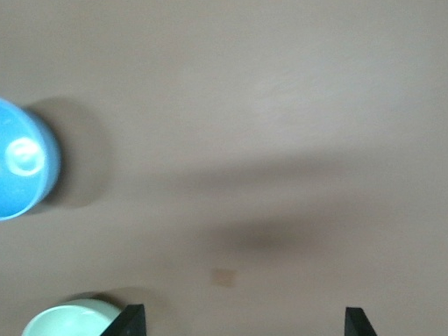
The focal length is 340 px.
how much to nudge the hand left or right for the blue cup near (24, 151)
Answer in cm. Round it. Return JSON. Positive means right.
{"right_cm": -28}
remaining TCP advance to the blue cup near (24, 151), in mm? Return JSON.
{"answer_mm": 247}
